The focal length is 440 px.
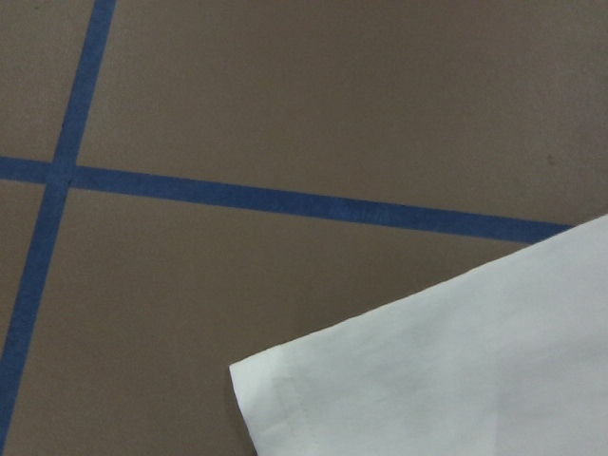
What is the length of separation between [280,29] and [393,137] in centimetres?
7.2

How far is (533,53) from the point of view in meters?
0.198

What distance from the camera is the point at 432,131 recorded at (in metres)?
0.190

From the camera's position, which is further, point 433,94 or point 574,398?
point 433,94

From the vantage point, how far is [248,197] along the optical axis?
185 millimetres

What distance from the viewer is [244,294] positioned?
0.576ft

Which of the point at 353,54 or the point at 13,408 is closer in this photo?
the point at 13,408

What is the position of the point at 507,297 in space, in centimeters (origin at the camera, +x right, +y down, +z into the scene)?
(8.0, 2.6, 17.4)

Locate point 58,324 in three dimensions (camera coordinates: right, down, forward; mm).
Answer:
(-97, 37, 174)

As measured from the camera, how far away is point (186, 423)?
0.543 ft

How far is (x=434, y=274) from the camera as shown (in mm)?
177

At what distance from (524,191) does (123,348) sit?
17.4 centimetres

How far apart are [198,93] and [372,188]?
0.287 feet

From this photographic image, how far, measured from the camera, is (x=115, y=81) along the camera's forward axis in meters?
0.197

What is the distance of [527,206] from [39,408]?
0.685 feet

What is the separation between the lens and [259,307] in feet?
0.573

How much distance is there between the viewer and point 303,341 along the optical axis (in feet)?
0.560

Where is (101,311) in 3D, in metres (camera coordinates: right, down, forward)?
(-0.081, 0.032, 0.175)

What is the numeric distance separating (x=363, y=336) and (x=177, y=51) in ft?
0.489

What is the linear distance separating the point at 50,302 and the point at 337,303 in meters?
0.114
